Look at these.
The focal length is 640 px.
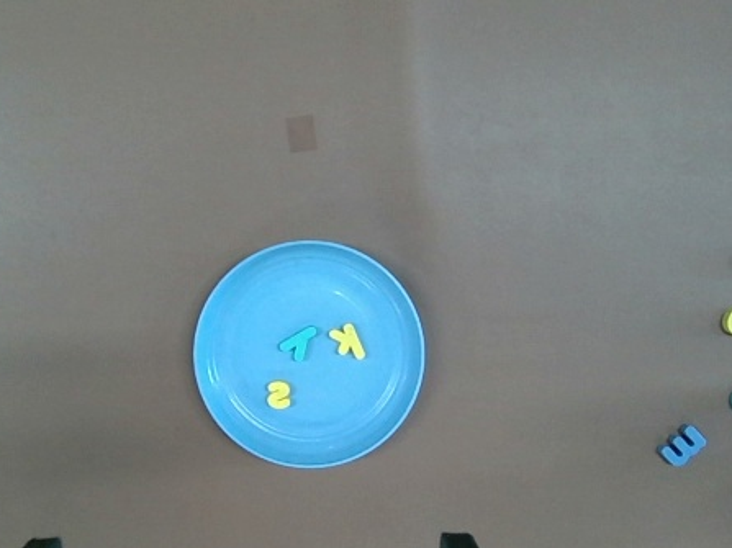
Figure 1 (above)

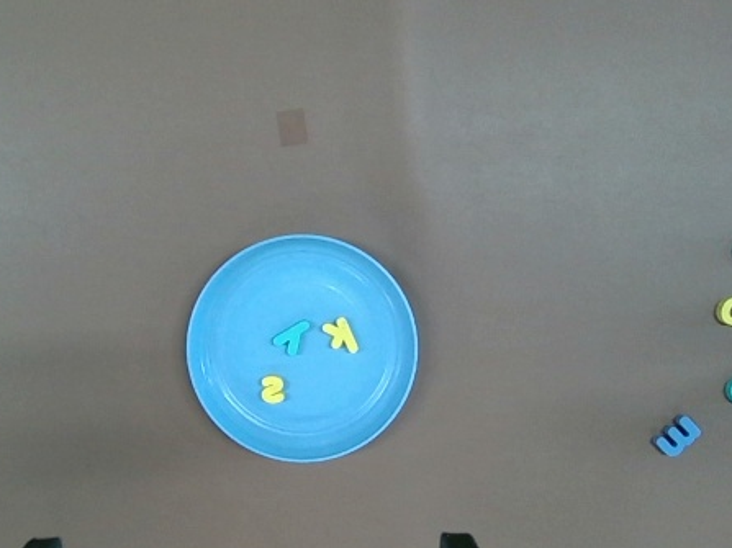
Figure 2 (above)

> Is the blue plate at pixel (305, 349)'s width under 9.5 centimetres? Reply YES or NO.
NO.
